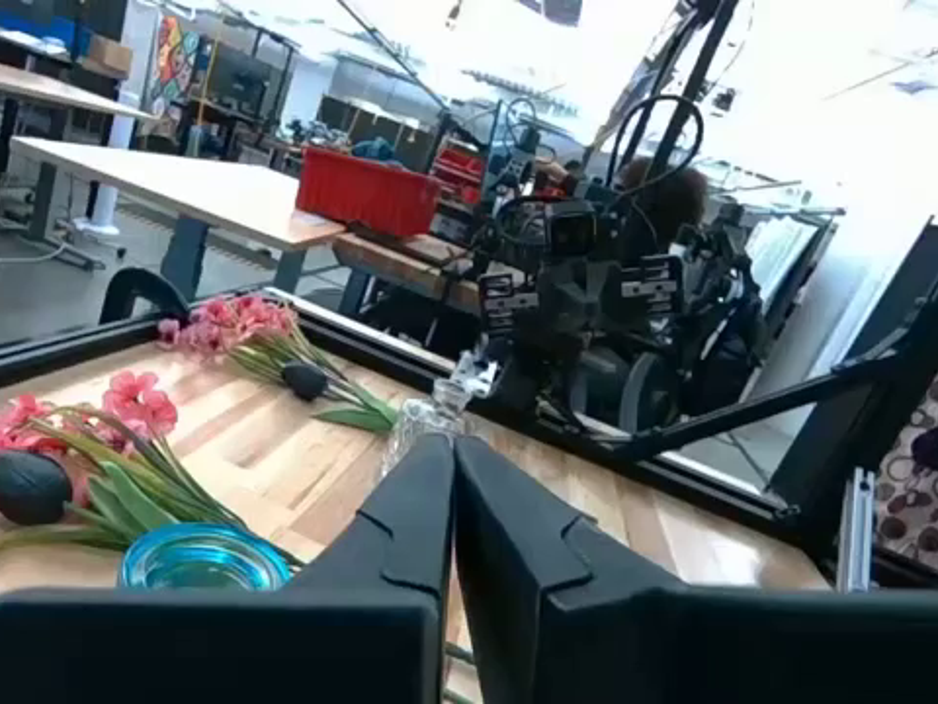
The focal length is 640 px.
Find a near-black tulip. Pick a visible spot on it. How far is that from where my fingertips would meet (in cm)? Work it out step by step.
Where the fingertips would meet: pixel (457, 468), depth ≈ 11.0 cm
Near-black tulip: pixel (28, 485), depth ≈ 34.0 cm
Forward = object depth − fingertip depth = 34.0 − 11.0 = 23.0 cm
Right of the fingertips ≈ -21.0 cm
Down from the fingertips ≈ 5.0 cm
Distance = √(forward² + right² + down²) = √(23.0² + (-21.0)² + 5.0²) = 31.5 cm
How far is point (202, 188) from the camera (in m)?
1.858
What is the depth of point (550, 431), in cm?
76.1
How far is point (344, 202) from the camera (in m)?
2.145
